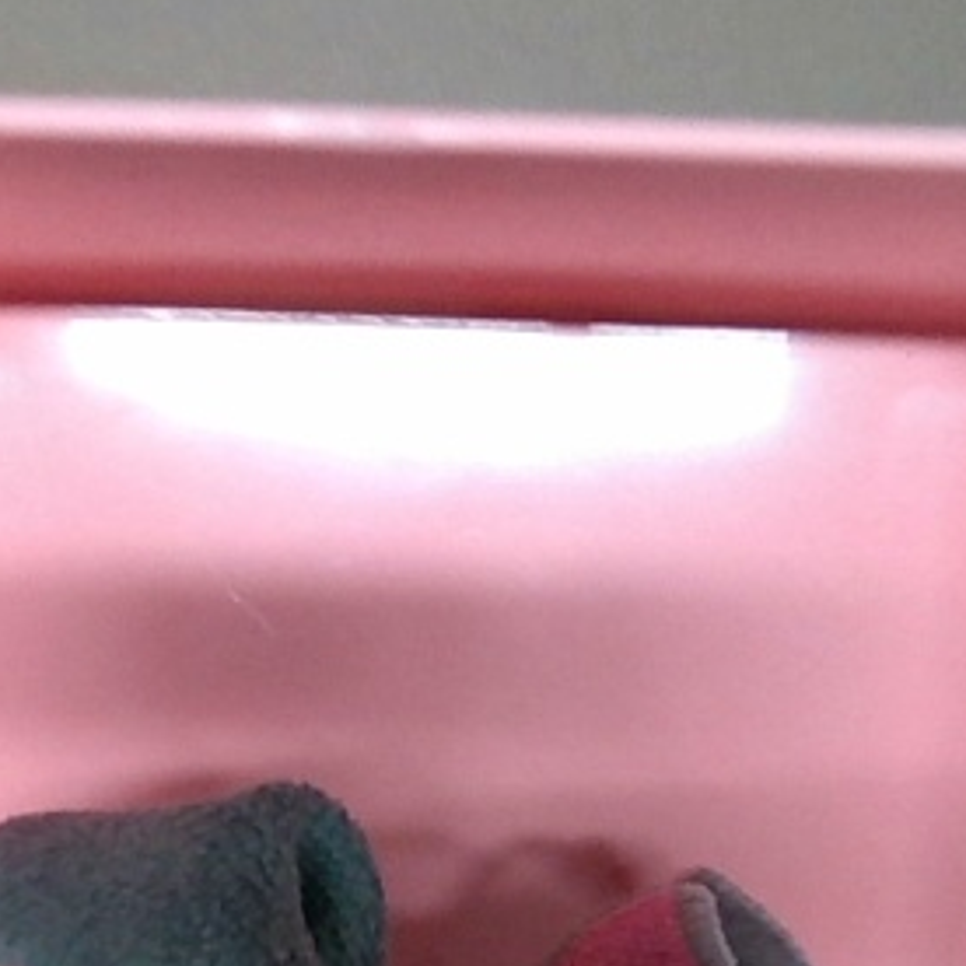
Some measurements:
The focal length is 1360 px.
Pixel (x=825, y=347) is 0.0 cm above the tabletop.
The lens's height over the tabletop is 27.0 cm.
